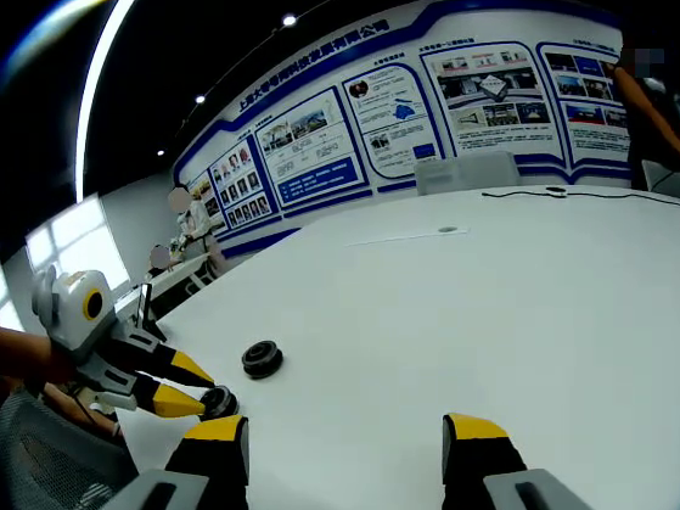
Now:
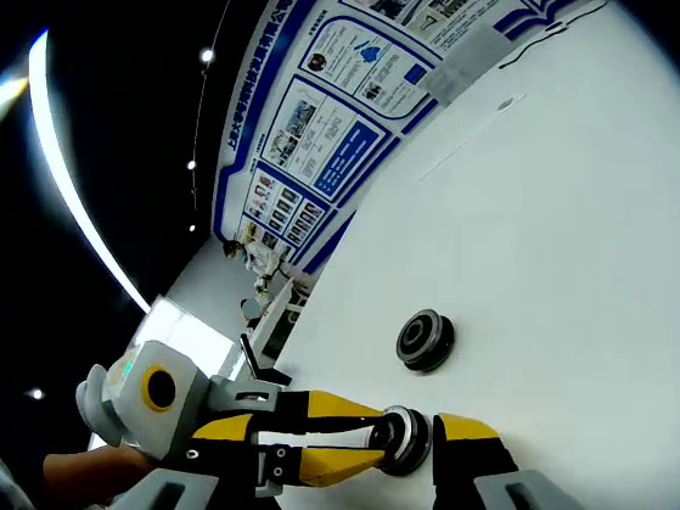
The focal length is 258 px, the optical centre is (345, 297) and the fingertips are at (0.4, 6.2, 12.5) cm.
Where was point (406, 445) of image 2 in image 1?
[220, 408]
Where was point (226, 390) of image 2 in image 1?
[125, 328]
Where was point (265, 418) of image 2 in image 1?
[144, 355]
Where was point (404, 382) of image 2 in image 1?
[236, 375]
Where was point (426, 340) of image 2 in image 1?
[261, 358]
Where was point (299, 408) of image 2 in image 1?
[167, 357]
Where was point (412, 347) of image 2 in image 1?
[251, 358]
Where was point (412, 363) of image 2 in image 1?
[247, 367]
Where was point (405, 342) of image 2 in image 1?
[249, 353]
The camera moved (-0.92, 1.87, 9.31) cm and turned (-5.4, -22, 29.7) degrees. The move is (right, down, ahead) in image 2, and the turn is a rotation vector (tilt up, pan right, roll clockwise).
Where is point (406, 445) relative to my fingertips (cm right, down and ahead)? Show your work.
Same point in image 1: (220, 408)
Lens distortion: too large to triangulate
Depth by eye ≈ 11.9 cm
Right of the camera ≈ 3.3 cm
Down from the camera ≈ 7.9 cm
From the fingertips = (right, down, depth) - fingertips = (3.3, 7.9, 11.9) - (0.4, 6.2, 12.5) = (2.9, 1.7, -0.6) cm
Would closing now pinch that exact spot? maybe
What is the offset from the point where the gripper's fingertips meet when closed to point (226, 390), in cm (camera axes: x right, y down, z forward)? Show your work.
Same point in image 1: (125, 328)
Lens distortion: too large to triangulate
Depth by eye ≈ 16.6 cm
Right of the camera ≈ -8.7 cm
Down from the camera ≈ 6.8 cm
From the fingertips = (right, down, depth) - fingertips = (-8.7, 6.8, 16.6) - (0.4, 6.2, 12.5) = (-9.1, 0.6, 4.1) cm
Would closing now pinch that exact spot? no
